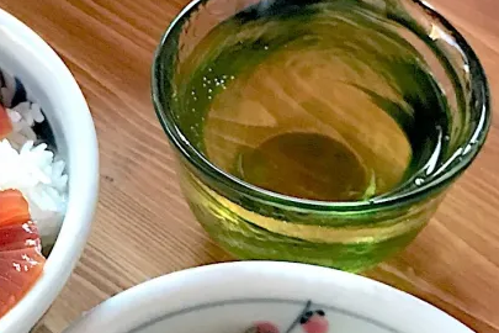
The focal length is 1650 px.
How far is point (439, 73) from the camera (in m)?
0.414
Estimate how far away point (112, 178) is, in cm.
45.4
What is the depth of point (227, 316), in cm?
38.1
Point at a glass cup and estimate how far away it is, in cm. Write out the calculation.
Position in the image: (318, 115)
Edges: (153, 95), (486, 135)
Apparent size = √((486 − 153)² + (135 − 95)²) = 335 px
Real size ≈ 8.6 cm
Distance = focal length × real size / apparent size = 1650 × 8.6 / 335 = 42.4 cm
